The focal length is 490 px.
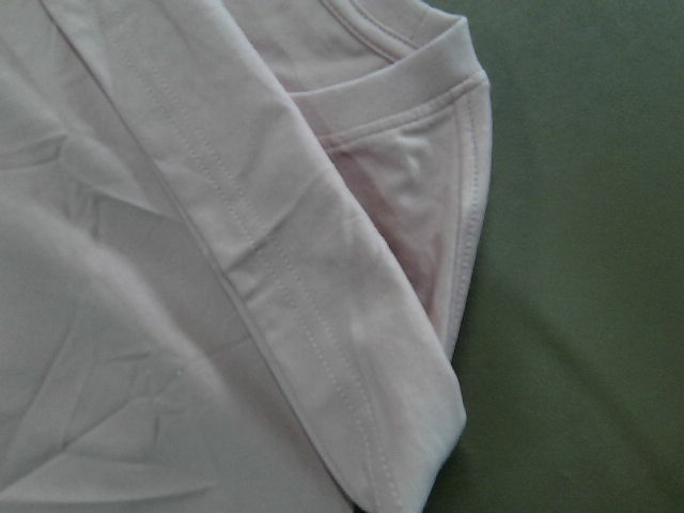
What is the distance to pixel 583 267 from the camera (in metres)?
0.164

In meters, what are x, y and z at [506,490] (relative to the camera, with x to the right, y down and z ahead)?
(0.053, 0.076, 0.160)

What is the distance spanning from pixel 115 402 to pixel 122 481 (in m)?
0.026

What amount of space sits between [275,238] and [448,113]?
0.240ft

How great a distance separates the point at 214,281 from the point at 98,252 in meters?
0.042

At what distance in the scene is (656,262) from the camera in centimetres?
16.3

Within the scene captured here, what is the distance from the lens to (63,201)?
0.568 feet

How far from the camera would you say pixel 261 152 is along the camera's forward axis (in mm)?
171

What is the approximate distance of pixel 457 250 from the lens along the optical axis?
0.166m

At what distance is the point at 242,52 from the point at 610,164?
13.2 cm

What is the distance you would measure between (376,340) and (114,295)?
0.091m

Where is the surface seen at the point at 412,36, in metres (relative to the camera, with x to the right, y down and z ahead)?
(0.024, -0.076, 0.172)

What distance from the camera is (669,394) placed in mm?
159

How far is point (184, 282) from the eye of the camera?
0.555ft

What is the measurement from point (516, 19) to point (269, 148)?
0.096m

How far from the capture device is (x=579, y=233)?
0.165 meters

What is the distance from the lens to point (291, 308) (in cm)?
16.7

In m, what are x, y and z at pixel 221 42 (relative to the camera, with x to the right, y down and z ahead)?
(-0.043, -0.075, 0.174)
